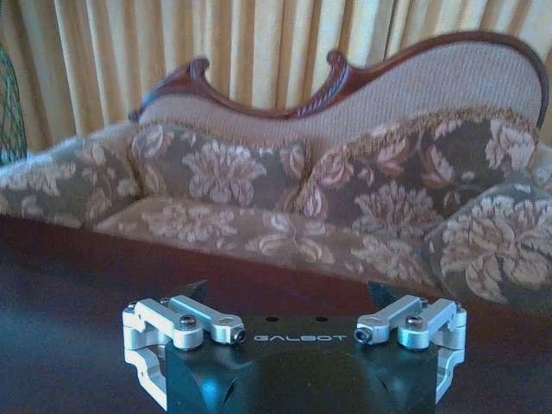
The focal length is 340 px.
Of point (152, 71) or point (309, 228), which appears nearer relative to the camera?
point (309, 228)

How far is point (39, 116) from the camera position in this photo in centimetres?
227.2

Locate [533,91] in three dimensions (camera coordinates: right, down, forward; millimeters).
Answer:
(947, -423, 1217)

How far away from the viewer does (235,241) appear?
108.4 centimetres

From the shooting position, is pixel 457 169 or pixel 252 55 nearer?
pixel 457 169

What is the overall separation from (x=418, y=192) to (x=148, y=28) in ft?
5.681

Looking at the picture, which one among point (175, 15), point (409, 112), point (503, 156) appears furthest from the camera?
point (175, 15)

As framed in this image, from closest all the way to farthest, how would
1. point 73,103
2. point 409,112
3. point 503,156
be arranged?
point 503,156, point 409,112, point 73,103

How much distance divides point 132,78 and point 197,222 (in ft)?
4.575

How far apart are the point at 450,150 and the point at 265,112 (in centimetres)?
75.4

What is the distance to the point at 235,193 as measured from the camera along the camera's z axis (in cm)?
129.9

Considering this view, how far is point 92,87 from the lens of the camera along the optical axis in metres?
2.112

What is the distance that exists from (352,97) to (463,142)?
1.541ft

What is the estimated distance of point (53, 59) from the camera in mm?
2065

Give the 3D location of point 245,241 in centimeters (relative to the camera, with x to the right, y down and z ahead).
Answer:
(-8.6, 10.7, 108.5)

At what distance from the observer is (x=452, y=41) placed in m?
1.232

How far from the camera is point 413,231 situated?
3.851ft

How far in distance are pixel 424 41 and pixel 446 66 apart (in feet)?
0.420

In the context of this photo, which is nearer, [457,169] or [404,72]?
[457,169]

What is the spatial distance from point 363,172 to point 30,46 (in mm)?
2188

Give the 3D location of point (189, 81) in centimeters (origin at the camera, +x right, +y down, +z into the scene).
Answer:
(-35.8, -54.9, 145.6)

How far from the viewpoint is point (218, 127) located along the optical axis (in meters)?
1.422

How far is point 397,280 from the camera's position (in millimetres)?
932
